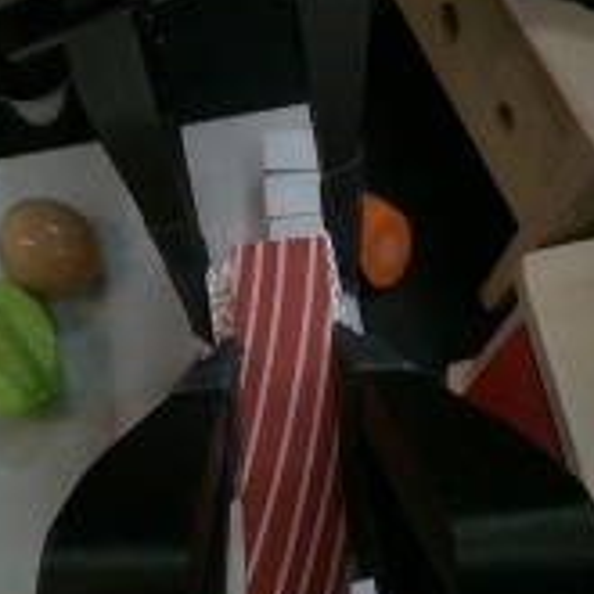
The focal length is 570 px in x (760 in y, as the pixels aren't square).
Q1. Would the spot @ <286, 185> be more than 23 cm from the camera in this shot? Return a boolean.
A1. True

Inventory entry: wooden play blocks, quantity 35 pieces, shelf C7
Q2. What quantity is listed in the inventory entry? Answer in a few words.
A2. 35 pieces

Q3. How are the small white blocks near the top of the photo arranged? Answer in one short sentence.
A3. They are lined up in a row.

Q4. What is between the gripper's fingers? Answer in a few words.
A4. A red object with white stripes

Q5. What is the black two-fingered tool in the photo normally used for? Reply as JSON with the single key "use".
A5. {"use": "grasping and holding objects"}

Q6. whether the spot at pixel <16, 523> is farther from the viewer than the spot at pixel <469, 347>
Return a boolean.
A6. False

